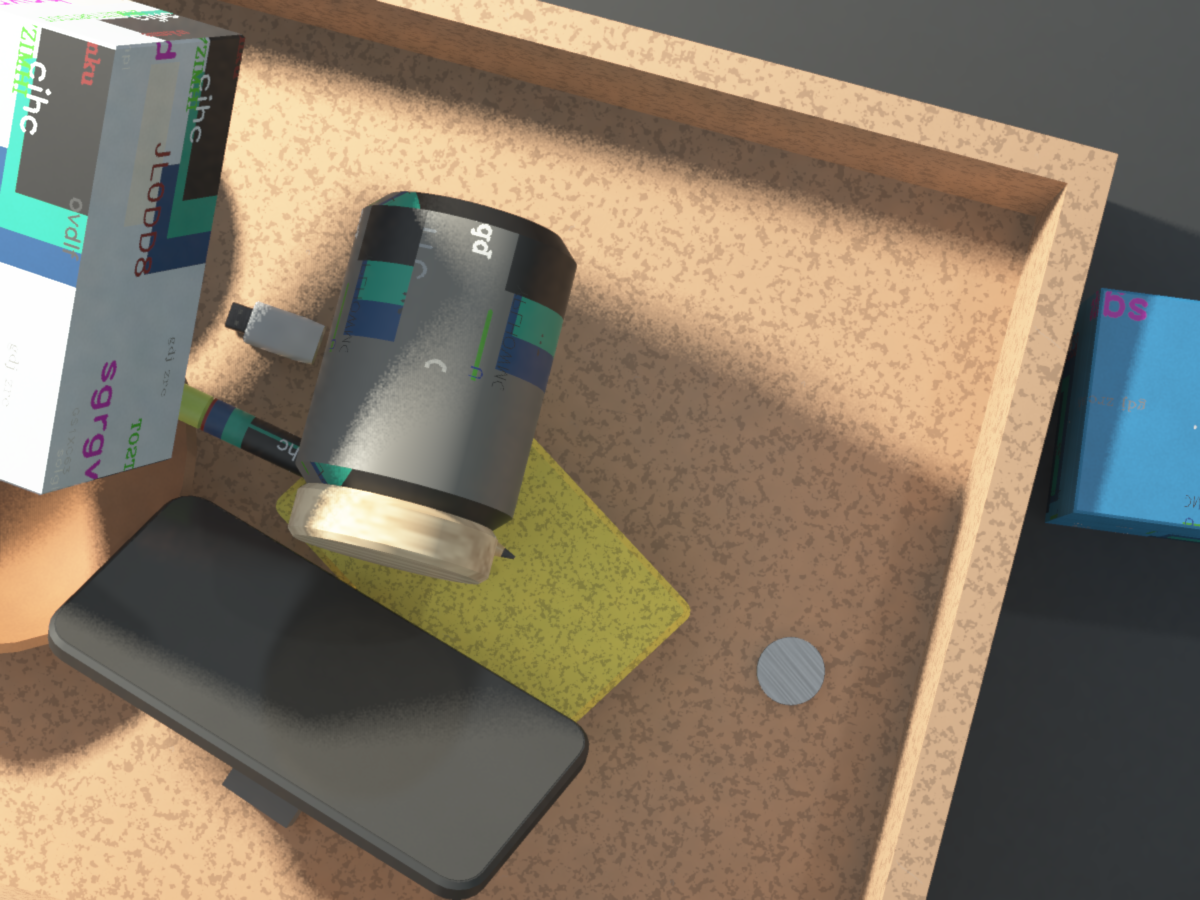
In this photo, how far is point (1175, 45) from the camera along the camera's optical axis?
1.08 m

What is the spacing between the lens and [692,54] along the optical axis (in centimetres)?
100.4

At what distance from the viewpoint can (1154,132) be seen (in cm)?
107.8

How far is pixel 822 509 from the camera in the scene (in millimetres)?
1067

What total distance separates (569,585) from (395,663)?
0.196 feet

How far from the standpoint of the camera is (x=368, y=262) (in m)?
0.98

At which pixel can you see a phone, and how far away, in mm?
(321, 695), 998 mm

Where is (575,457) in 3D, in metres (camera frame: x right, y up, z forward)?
(-0.007, -0.002, 1.068)

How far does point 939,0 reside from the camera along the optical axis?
1081mm

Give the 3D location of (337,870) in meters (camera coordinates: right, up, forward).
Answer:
(-0.079, -0.127, 1.060)

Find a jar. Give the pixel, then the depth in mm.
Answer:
[431, 385], 964 mm

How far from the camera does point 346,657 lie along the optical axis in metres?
1.01

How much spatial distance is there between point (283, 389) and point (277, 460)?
0.156 ft

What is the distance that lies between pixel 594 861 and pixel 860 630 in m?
0.11

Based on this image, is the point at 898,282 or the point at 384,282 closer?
the point at 384,282

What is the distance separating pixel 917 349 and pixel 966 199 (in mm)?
49

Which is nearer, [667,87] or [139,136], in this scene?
[139,136]

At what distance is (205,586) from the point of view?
101.7cm
